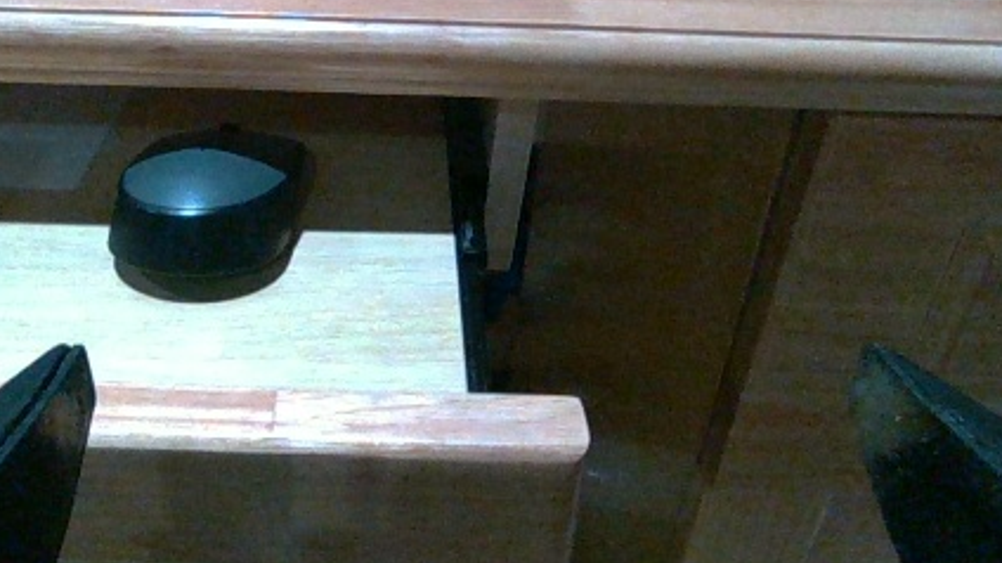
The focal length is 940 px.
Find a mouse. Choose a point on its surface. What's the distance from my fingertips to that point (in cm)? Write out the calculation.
Where the fingertips would meet: pixel (448, 374), depth ~ 10.0 cm
Mouse: pixel (209, 211), depth ~ 29.6 cm
Forward = object depth - fingertip depth = 29.6 - 10.0 = 19.6 cm
Right of the fingertips ~ -6.0 cm
Down from the fingertips ~ -0.7 cm
Distance = sqrt(forward**2 + right**2 + down**2) = sqrt(19.6**2 + (-6.0)**2 + (-0.7)**2) = 20.5 cm
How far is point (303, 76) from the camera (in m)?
0.303
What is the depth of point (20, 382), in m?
0.089
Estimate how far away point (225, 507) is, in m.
0.230
